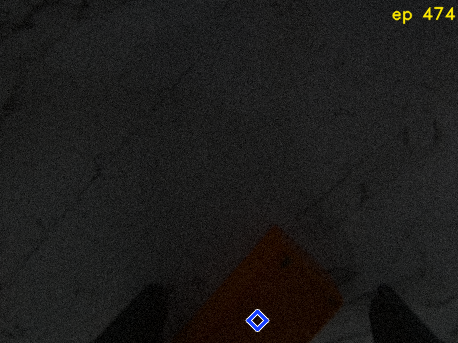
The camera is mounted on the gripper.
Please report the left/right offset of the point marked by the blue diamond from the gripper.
Left by 0.5 cm
